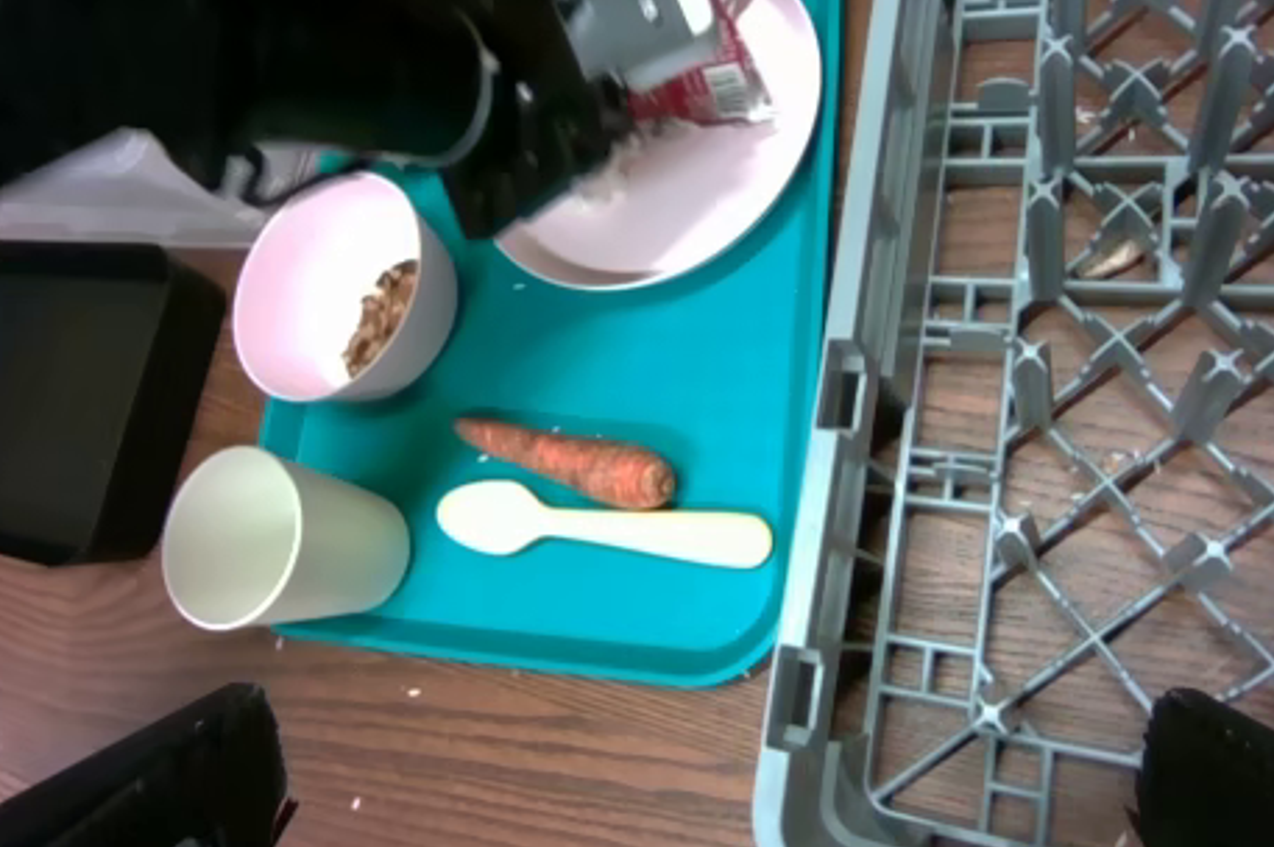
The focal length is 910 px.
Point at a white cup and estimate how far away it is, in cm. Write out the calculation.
Pixel: (285, 541)
Opposite edges: (274, 459), (294, 619)
Span in pixels = √((294 − 274)² + (619 − 459)²) = 161 px
Real span ≈ 6.8 cm
Depth = focal length × real span ÷ span in pixels = 910 × 6.8 ÷ 161 = 38.4 cm
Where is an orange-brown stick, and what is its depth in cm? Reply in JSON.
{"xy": [614, 472], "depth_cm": 38.5}
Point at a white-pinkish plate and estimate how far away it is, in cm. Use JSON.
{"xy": [614, 241], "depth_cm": 44.0}
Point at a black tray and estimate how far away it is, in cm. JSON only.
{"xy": [12, 433], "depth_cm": 58.3}
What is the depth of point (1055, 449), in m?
0.35
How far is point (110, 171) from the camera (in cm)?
44.5
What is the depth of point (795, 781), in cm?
26.5
